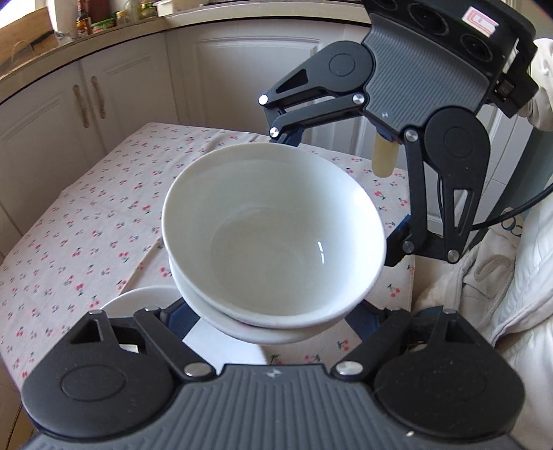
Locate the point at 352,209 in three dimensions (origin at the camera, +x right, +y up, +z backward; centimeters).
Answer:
(4.4, 1.3, -14.0)

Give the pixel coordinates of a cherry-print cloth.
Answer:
[86,225]

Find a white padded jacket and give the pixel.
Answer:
(501, 277)

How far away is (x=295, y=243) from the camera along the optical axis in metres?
0.16

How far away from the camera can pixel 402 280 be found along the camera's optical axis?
25.5 centimetres

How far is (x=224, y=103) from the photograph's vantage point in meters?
0.84

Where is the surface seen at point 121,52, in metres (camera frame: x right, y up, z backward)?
(-0.475, 0.560, -0.549)

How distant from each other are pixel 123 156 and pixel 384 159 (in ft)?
1.55

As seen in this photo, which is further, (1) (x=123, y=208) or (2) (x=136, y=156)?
(2) (x=136, y=156)

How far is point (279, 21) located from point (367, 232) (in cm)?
74.4

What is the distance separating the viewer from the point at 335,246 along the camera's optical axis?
0.15 metres

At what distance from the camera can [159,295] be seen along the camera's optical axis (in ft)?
0.67

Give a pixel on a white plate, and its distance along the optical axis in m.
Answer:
(138,301), 0.201 m

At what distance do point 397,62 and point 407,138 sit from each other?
0.05 m

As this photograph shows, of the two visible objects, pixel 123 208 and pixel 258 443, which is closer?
pixel 258 443

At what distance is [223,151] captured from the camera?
0.446ft

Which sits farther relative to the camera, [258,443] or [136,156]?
[136,156]

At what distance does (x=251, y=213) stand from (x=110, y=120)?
77.2cm

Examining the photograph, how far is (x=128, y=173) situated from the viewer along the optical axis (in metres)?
0.40

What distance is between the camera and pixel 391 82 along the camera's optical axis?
0.403 ft
